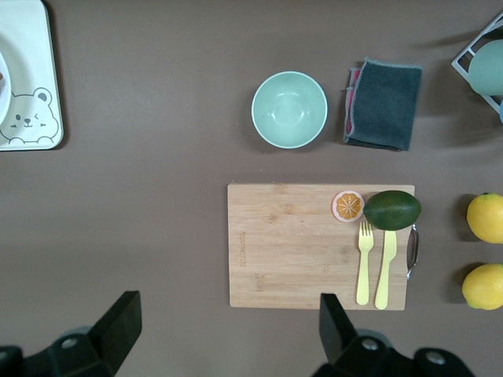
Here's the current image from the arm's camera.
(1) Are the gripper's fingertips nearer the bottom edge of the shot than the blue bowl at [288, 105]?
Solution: Yes.
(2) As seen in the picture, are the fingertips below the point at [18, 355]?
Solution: No.
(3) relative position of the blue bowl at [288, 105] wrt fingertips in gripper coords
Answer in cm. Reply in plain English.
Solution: To get to the blue bowl at [288, 105]: 7.6 cm to the right, 16.3 cm up and 38.4 cm forward.
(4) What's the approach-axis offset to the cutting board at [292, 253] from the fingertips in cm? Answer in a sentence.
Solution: I'd say 39.1 cm.
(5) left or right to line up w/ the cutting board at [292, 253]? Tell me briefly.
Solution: Right for the cutting board at [292, 253].
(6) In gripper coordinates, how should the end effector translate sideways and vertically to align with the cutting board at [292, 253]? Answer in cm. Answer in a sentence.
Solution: In gripper coordinates, pointing the fingers straight at the cutting board at [292, 253] calls for a shift of 8.7 cm to the right and 10.4 cm down.
